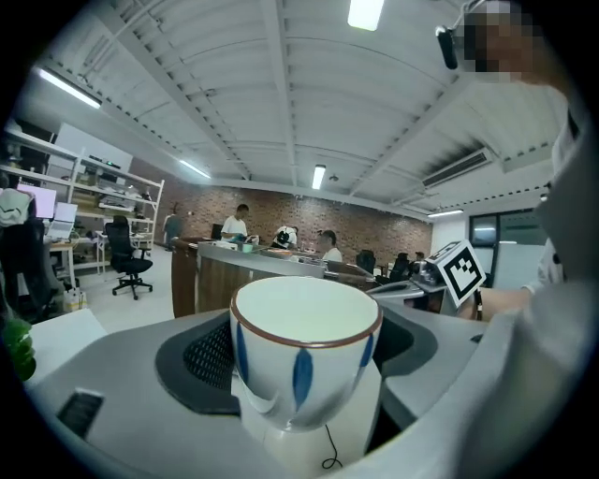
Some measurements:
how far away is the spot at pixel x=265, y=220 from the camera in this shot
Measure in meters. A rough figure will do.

4.06

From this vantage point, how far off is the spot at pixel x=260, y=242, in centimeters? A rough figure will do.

404

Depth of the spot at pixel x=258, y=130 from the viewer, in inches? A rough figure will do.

79

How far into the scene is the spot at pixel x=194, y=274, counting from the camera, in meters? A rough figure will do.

0.75

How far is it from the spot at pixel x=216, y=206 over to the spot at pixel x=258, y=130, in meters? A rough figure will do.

2.93

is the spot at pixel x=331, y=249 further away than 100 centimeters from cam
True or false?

true

